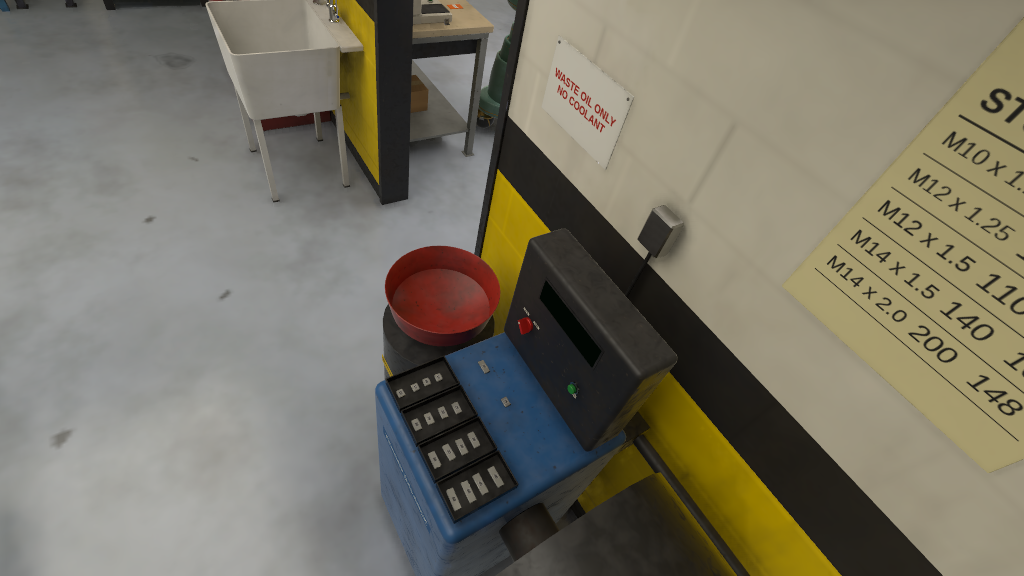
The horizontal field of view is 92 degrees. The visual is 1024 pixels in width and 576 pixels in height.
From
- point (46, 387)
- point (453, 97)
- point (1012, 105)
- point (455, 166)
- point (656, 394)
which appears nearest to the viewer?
point (1012, 105)

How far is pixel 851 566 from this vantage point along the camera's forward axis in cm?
99.6

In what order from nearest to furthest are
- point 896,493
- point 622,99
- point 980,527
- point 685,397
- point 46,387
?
point 980,527, point 896,493, point 622,99, point 685,397, point 46,387

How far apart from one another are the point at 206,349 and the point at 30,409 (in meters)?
0.610

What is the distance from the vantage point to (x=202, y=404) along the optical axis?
6.691 feet

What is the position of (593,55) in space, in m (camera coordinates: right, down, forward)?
(0.193, -0.550, 1.174)

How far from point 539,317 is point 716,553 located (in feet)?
2.194

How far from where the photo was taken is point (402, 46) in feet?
7.679

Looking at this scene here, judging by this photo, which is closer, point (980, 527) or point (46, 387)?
point (980, 527)

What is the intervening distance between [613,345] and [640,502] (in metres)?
0.341

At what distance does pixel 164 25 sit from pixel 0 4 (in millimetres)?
1012

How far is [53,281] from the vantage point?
227.9 centimetres

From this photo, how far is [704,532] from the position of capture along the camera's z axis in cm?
117.8

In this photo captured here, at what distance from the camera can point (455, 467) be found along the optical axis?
1.193m

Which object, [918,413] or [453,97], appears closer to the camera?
[918,413]

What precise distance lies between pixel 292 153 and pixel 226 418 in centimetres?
180.6

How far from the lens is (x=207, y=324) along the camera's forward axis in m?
2.277

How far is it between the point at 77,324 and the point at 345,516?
1.481 metres

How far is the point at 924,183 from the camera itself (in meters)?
0.704

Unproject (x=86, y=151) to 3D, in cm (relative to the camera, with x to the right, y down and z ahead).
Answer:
(-243.9, -78.3, 284.6)

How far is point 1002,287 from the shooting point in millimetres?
665

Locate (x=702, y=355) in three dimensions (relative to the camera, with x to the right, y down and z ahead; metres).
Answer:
(0.448, 0.159, 1.166)

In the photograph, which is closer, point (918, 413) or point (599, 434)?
point (918, 413)
